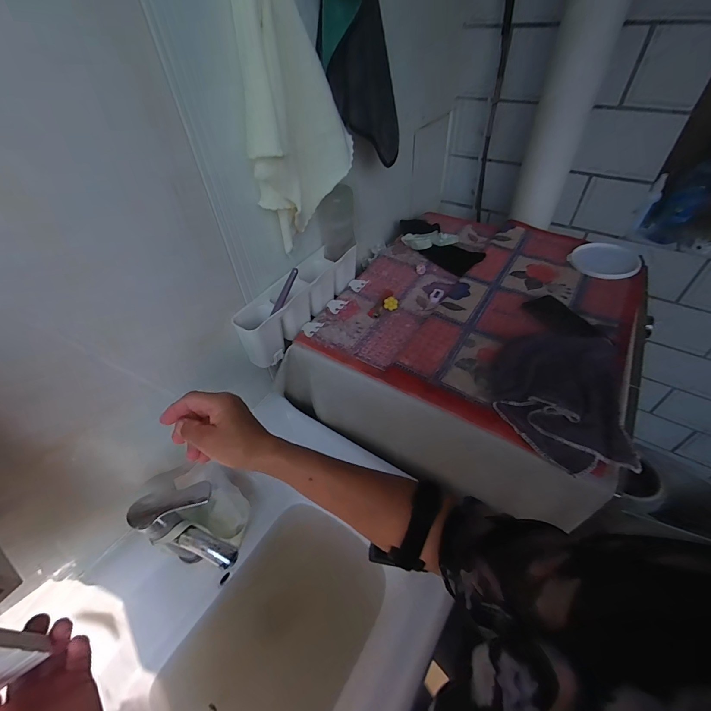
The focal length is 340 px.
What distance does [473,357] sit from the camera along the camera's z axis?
586 mm

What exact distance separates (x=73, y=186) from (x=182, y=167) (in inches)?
4.61

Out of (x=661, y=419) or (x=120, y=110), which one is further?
(x=661, y=419)

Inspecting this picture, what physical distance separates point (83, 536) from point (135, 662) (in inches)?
7.90

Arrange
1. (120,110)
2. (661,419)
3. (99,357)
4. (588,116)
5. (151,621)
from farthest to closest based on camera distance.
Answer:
1. (661,419)
2. (588,116)
3. (151,621)
4. (99,357)
5. (120,110)

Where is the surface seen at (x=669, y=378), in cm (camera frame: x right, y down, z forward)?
(97.0, 7.0, 106.5)

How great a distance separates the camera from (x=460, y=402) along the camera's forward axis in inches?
20.55

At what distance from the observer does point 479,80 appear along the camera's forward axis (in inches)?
37.05

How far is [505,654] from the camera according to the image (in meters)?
0.251

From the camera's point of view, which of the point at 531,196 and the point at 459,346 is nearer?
the point at 459,346

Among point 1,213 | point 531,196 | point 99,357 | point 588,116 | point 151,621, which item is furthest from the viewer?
point 531,196

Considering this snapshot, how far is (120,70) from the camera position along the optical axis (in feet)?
1.118

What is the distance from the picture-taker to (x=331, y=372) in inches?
24.02

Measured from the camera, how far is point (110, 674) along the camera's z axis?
1.621ft

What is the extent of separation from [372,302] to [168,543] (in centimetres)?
53.1

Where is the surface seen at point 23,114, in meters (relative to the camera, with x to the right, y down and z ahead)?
(-0.297, -0.215, 0.308)

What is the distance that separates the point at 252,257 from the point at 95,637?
24.03 inches

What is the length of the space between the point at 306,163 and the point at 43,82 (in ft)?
0.963

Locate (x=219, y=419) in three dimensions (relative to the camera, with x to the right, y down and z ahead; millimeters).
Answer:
(-137, 64, 350)

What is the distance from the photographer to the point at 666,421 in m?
1.158

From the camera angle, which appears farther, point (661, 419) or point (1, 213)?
point (661, 419)

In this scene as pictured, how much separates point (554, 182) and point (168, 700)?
4.418ft

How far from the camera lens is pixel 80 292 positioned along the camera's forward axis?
0.382 metres
